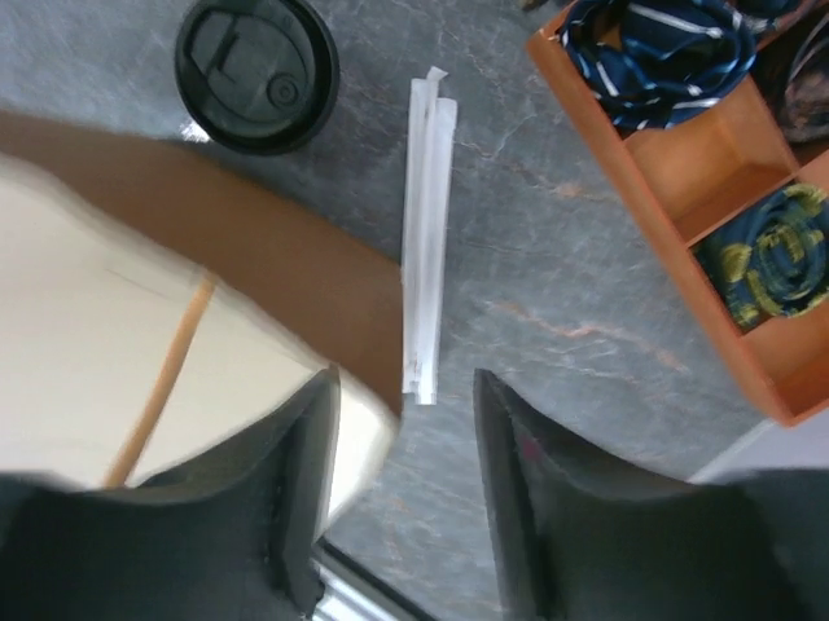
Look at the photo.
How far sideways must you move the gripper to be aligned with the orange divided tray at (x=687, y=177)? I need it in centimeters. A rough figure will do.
My estimate is 21 centimeters right.
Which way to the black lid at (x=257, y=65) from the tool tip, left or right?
Easy: left.
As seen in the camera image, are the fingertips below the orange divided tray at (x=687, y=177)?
Yes.
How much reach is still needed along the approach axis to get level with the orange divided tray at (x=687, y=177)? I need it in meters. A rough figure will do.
Something like 0.24 meters.
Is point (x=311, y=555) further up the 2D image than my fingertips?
No.
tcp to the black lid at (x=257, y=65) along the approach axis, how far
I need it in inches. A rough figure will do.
That'd be 7 inches.
